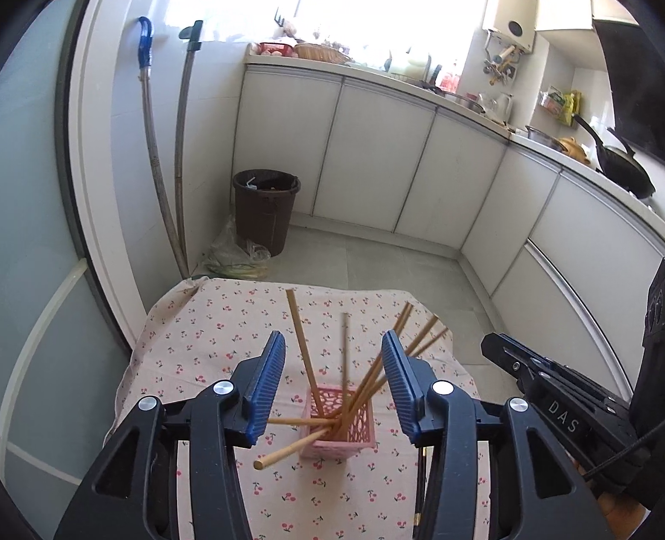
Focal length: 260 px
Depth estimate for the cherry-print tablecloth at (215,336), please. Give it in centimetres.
I'd estimate 41.3 centimetres.
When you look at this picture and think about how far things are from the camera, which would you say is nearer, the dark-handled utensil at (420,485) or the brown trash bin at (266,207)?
It looks like the dark-handled utensil is nearer.
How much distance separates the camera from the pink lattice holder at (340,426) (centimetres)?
28.2 centimetres or so.
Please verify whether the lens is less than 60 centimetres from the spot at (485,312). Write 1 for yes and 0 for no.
0
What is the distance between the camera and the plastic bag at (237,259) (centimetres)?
Its depth is about 92.5 centimetres.
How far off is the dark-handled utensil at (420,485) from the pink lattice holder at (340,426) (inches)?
Close to 6.6 inches.
